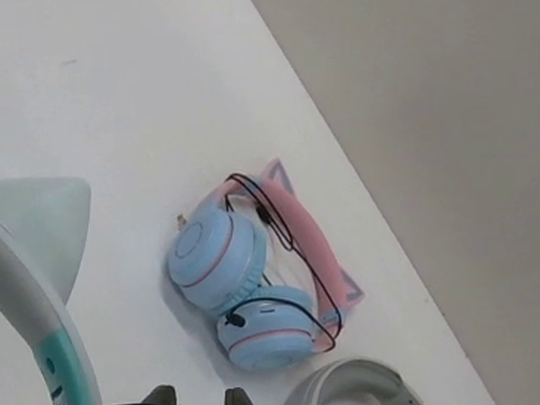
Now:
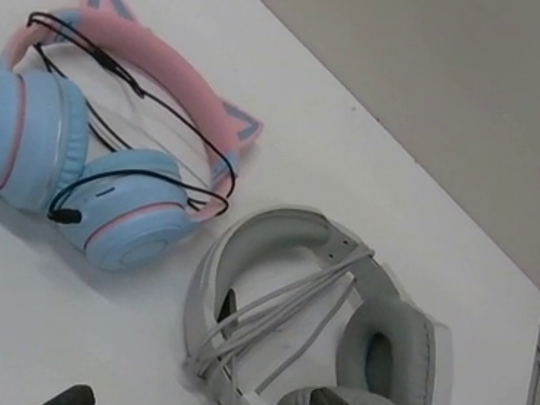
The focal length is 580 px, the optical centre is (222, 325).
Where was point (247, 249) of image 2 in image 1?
[338, 384]
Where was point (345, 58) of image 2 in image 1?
[429, 261]
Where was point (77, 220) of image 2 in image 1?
[240, 325]
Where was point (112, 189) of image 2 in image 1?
[272, 310]
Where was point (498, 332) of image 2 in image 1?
out of view
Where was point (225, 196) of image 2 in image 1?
[333, 339]
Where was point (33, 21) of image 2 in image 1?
[232, 178]
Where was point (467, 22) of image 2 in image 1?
[533, 263]
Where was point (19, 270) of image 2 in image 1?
[175, 348]
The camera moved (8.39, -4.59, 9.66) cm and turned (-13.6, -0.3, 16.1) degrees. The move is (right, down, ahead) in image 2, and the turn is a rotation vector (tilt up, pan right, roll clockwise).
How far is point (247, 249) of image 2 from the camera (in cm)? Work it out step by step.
Match in image 1: (338, 384)
Lens distortion: small
Corrected for the turn = (338, 384) rotated by (13.6, 0.3, -16.1) degrees = (335, 212)
Parallax in x = 335 - 247 = 88 px
Pixels from centre = 335 - 222 = 113 px
Depth = (focal length * move right - pixels from centre * move ahead) / parallax = (580 * 8.39 - 113 * 9.66) / 88 = (4866.2 - 1091.58) / 88 = 3774.62 / 88 = 42.9 cm
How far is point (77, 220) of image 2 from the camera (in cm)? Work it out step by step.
Match in image 1: (240, 325)
Lens distortion: small
Corrected for the turn = (240, 325) rotated by (13.6, 0.3, -16.1) degrees = (223, 181)
Parallax in x = 223 - 77 = 146 px
Pixels from centre = 223 - 222 = 1 px
Depth = (focal length * move right - pixels from centre * move ahead) / parallax = (580 * 8.39 - 1 * 9.66) / 146 = (4866.2 - 9.66) / 146 = 4856.54 / 146 = 33.3 cm
